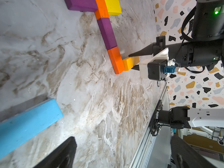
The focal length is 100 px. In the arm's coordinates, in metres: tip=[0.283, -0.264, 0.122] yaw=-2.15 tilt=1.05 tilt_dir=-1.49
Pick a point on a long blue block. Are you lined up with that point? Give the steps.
Long blue block: at (23, 126)
Going straight down, the gripper lands at: (70, 122)
Offset right in the picture ≈ -0.058 m
Offset up in the picture ≈ 0.011 m (measured in the arm's xy plane; from this camera angle, the point appears below the landing spot)
Picture right, in the arm's axes = (cos(yaw), sin(yaw)) = (cos(-2.15), sin(-2.15)) = (-0.547, -0.837)
Picture up, in the arm's axes = (-sin(yaw), cos(yaw)) = (0.837, -0.547)
Move = offset right × picture right + offset up × picture up = -0.058 × (-0.547, -0.837) + 0.011 × (0.837, -0.547) = (0.041, 0.043) m
Target = tip + move = (0.283, -0.264) + (0.041, 0.043) = (0.324, -0.221) m
Distance to move = √(0.041² + 0.043²) = 0.059 m
Lined up (within 0.02 m)? 0.059 ≥ 0.02, so no
